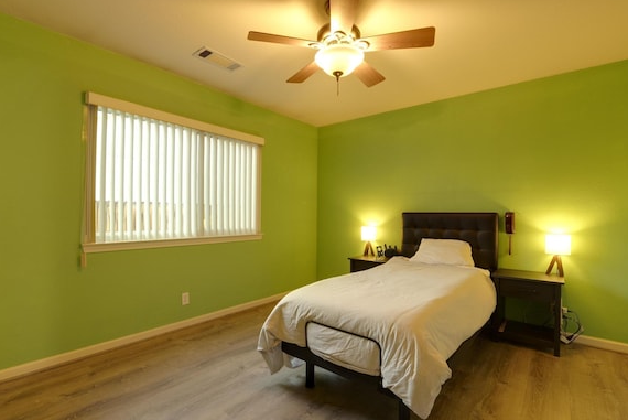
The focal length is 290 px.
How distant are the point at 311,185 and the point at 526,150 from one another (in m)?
2.88

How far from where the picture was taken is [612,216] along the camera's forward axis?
2.65 m

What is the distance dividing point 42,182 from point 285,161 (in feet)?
8.74

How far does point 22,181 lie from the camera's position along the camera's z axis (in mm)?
2310

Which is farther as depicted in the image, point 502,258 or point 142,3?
point 502,258

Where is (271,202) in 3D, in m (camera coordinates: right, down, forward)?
(-0.59, -0.10, 4.16)

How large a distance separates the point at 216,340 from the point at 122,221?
1435 millimetres

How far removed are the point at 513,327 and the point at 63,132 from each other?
4.44 meters

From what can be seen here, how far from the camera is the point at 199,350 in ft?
8.87

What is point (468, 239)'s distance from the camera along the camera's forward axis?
129 inches

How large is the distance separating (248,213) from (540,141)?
343 centimetres

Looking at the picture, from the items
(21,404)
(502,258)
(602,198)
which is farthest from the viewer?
(502,258)

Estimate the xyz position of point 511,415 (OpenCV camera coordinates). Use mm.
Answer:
(1223, 1266, 1757)

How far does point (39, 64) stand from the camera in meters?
2.39

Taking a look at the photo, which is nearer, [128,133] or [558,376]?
[558,376]

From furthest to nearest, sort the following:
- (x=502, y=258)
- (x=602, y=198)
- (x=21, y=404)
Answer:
(x=502, y=258)
(x=602, y=198)
(x=21, y=404)

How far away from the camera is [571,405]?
6.04 feet

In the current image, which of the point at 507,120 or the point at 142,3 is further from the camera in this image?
the point at 507,120

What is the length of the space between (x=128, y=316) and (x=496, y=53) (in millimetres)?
4106

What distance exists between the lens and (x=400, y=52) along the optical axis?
8.42ft

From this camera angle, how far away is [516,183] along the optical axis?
3.14 metres

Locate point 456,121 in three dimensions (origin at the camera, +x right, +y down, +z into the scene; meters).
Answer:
(1.74, -1.07, 3.53)

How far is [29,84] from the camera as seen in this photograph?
7.71ft
